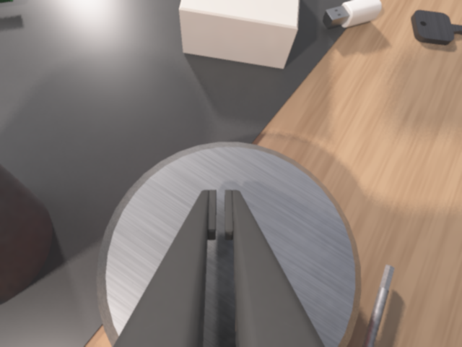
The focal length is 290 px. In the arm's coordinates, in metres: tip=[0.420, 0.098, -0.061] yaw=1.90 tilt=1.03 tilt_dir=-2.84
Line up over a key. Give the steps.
Key: pixel (434, 27)
Going straight down, the gripper lands at: (219, 200)
Error right in the picture ≈ 0.133 m
Error up in the picture ≈ 0.121 m
Picture right, in the arm's axes = (cos(yaw), sin(yaw)) = (cos(1.90), sin(1.90)) = (-0.323, 0.946)
Picture up, in the arm's axes = (-sin(yaw), cos(yaw)) = (-0.946, -0.323)
Move = error right × picture right + error up × picture up = 0.133 × (-0.323, 0.946) + 0.121 × (-0.946, -0.323) = (-0.157, 0.087) m
Goal = tip + move = (0.420, 0.098) + (-0.157, 0.087) = (0.263, 0.185) m
Distance to move = √((-0.157)² + 0.087²) = 0.179 m
Lined up before moving (within 0.02 m)? 0.179 ≥ 0.02, so no
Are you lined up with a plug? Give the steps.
Plug: pixel (352, 13)
Going straight down, the gripper lands at: (219, 200)
Error right in the picture ≈ 0.076 m
Error up in the picture ≈ 0.118 m
Picture right, in the arm's axes = (cos(yaw), sin(yaw)) = (cos(1.90), sin(1.90)) = (-0.323, 0.946)
Picture up, in the arm's axes = (-sin(yaw), cos(yaw)) = (-0.946, -0.323)
Move = error right × picture right + error up × picture up = 0.076 × (-0.323, 0.946) + 0.118 × (-0.946, -0.323) = (-0.136, 0.034) m
Goal = tip + move = (0.420, 0.098) + (-0.136, 0.034) = (0.284, 0.132) m
Distance to move = √((-0.136)² + 0.034²) = 0.140 m
Lined up (within 0.02 m)? 0.140 ≥ 0.02, so no
